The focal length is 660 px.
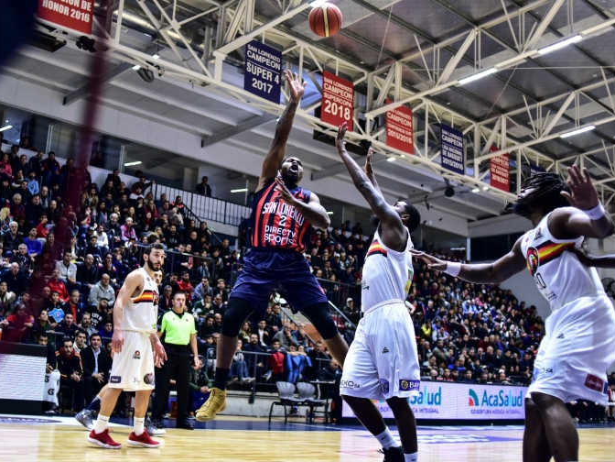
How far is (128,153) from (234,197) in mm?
4430

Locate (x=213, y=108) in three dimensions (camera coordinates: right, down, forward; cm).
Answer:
(-295, -384, 2075)

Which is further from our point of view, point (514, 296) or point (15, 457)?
point (514, 296)

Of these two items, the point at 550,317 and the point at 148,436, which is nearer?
the point at 550,317

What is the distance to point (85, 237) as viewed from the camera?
14.3 m

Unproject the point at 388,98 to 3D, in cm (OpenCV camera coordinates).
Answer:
(258, -421, 2086)

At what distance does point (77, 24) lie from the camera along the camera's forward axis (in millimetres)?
9397

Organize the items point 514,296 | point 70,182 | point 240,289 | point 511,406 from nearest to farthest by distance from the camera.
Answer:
point 70,182 → point 240,289 → point 511,406 → point 514,296

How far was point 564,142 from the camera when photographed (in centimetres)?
2495

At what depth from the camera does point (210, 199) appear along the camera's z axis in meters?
22.7

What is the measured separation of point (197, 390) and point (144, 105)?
10899mm

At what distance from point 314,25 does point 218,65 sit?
211 inches

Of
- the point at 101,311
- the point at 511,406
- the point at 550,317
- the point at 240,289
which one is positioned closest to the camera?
the point at 550,317

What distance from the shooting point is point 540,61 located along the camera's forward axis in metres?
19.2

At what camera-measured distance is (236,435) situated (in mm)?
9372

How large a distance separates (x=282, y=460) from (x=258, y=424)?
237 inches

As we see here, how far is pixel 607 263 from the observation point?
154 inches

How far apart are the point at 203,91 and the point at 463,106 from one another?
347 inches

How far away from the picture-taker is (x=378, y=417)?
490 centimetres

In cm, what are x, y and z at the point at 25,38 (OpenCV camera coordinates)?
(-60, -41, 141)

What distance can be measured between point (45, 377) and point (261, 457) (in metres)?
5.40

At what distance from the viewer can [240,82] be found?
62.7ft
